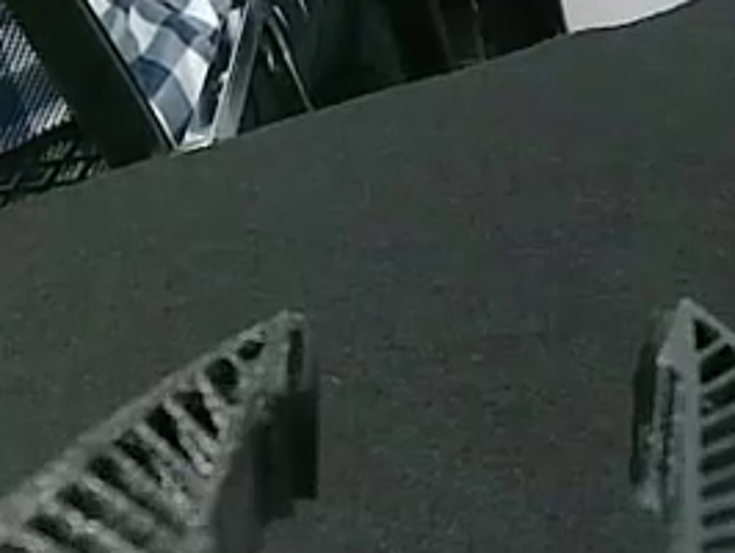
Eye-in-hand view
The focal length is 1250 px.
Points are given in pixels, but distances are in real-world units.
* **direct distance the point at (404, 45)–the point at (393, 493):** 28.9 in.
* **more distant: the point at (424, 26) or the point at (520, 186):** The point at (424, 26).
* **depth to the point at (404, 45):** 39.0 in.
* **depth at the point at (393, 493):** 11.6 in.
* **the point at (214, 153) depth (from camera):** 17.0 in.
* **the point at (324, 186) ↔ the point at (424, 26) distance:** 24.4 in.
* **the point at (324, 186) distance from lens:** 15.5 in.
